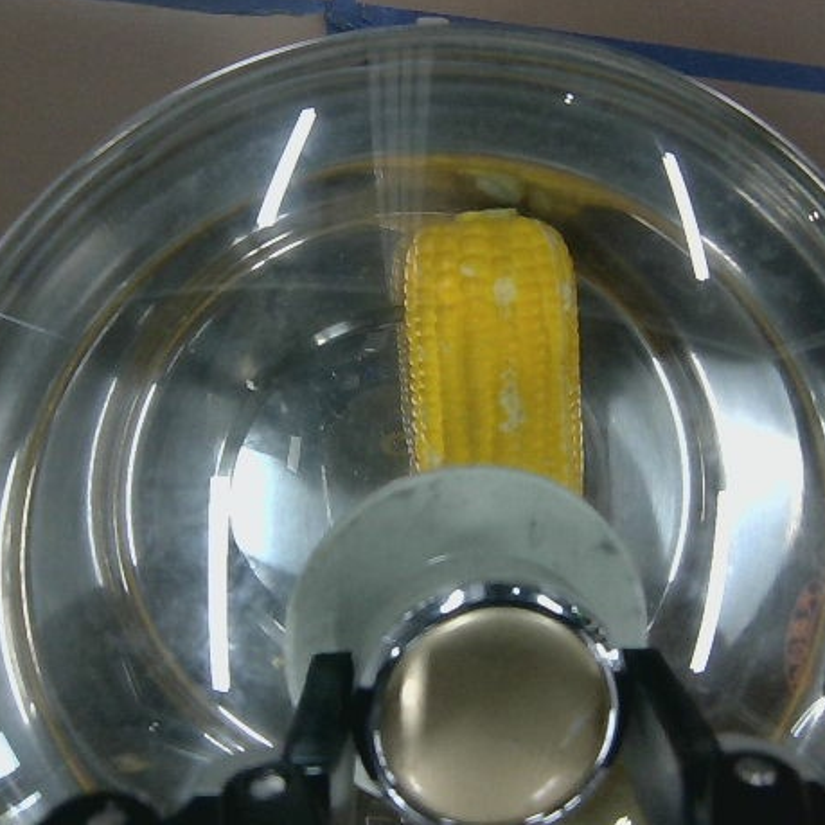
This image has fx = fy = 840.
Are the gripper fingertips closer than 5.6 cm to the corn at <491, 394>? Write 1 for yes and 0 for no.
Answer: 0
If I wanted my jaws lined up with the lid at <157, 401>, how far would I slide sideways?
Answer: That's 85 mm to the left.
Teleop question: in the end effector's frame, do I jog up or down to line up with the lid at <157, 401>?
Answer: Move the gripper up.
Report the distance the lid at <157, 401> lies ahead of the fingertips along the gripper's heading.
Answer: I'd say 74 mm.
